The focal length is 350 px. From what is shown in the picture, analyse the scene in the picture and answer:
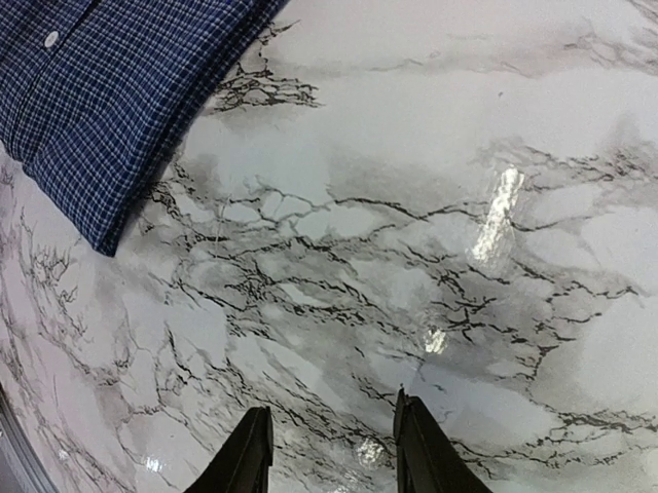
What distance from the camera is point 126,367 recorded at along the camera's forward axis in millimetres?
181

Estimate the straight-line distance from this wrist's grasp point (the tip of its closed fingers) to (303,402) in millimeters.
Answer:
45

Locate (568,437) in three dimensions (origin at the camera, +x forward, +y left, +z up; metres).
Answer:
(0.094, -0.090, -0.070)

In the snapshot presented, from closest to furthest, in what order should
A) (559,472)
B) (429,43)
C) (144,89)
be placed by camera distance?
1. (559,472)
2. (429,43)
3. (144,89)

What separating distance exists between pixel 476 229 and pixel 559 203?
34mm

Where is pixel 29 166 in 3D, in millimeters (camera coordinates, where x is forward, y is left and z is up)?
(187, 206, 54)

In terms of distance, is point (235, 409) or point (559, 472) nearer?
point (559, 472)

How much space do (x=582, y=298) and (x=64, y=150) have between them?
281 millimetres

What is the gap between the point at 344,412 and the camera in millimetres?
129

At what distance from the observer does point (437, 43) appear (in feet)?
0.431

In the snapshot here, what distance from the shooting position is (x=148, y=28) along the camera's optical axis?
0.174 metres

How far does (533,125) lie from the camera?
11.3 centimetres

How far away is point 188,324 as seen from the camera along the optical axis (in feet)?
0.539

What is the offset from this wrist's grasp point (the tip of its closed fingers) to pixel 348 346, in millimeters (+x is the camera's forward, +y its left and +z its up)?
(38, -9, 12)

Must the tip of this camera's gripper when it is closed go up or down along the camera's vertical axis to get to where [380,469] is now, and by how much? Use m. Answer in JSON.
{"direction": "down", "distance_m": 0.038}

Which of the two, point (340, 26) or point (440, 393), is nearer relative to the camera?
point (440, 393)

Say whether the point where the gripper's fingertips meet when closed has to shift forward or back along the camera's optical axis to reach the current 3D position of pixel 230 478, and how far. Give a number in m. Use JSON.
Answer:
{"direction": "back", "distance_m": 0.033}

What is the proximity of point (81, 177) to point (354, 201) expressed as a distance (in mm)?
165

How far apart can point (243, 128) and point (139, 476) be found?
0.218m

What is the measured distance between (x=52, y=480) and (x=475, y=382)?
385 mm

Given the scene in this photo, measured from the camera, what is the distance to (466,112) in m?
0.124

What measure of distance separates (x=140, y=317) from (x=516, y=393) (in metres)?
0.187

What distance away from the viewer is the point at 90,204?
177 millimetres

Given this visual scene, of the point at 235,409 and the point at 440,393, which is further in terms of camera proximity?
the point at 235,409

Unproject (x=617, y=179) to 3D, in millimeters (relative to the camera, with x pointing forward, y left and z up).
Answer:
(98, -110, 24)

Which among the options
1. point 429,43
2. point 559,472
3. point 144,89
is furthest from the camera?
point 144,89

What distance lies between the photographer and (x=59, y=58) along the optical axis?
168 millimetres
